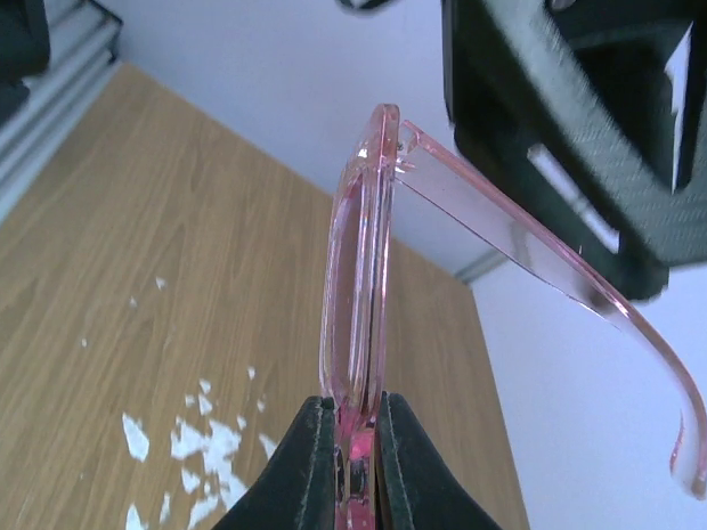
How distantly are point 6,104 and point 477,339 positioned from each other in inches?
28.55

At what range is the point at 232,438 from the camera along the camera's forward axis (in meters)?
0.388

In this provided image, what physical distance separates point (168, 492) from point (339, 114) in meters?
0.532

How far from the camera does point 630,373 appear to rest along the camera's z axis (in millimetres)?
604

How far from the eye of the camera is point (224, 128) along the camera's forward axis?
24.55 inches

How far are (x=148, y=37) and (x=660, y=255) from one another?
673mm

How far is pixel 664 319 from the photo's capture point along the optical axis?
1.970ft

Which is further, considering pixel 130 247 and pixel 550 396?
pixel 550 396

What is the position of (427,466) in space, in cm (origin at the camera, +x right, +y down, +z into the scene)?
(1.1, 2.9, 6.3)

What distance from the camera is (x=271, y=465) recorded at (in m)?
0.065

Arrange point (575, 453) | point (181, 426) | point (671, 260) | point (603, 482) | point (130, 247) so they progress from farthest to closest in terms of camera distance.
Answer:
point (575, 453)
point (603, 482)
point (130, 247)
point (181, 426)
point (671, 260)

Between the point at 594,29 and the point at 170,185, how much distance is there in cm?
47.3

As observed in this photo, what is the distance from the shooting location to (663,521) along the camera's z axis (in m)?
0.508

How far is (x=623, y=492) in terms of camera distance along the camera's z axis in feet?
1.801

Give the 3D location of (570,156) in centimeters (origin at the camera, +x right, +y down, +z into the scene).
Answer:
(4.7, -2.3, 9.5)

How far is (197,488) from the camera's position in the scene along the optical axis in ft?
1.137

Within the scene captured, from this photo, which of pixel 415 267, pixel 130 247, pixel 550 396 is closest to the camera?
pixel 130 247

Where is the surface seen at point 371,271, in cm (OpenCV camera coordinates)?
(0.4, 0.1, 9.3)

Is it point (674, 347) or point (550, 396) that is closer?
point (674, 347)

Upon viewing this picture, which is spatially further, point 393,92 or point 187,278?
point 393,92

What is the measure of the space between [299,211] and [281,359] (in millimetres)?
243

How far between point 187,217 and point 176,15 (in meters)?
0.284

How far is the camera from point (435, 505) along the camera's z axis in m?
0.054
